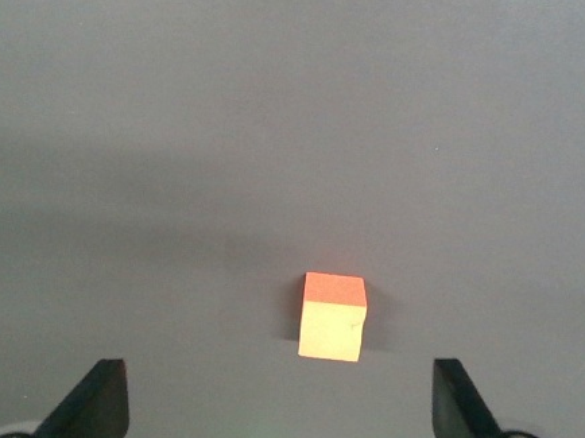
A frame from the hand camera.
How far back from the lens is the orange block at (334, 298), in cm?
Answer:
Estimated at 50.6 cm.
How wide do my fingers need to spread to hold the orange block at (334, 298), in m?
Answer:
0.059 m
